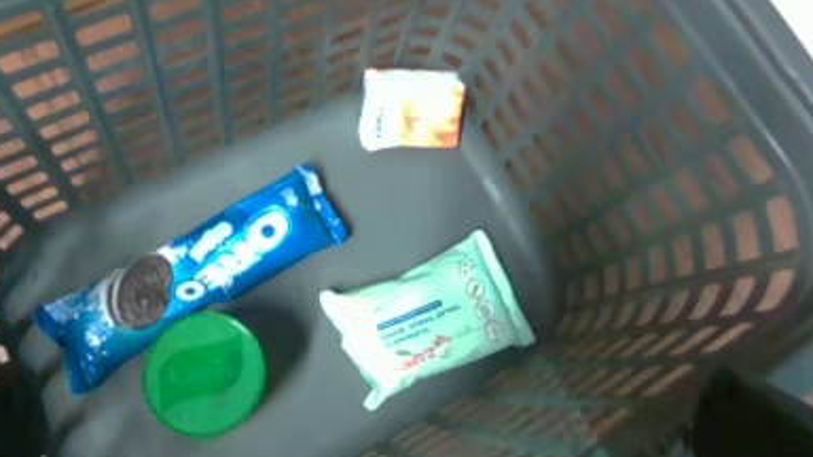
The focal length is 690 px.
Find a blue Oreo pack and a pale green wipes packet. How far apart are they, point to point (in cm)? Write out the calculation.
Blue Oreo pack: at (109, 320), depth: about 42.5 cm
Pale green wipes packet: at (428, 320), depth: about 46.3 cm
Gap across the image: about 20.2 cm
Depth gap = 46.3 - 42.5 = 3.8 cm
Straight-line distance = sqrt(gap across the image^2 + depth gap^2) = sqrt(20.2^2 + 3.8^2) = 20.6 cm
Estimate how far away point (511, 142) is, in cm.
50.6
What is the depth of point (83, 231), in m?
0.467
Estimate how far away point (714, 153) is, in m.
0.350
